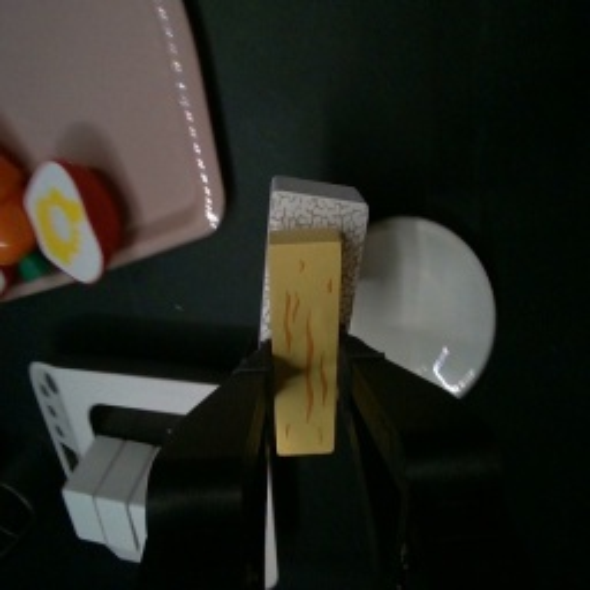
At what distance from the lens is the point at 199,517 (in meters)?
0.07

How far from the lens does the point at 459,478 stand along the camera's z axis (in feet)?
0.24
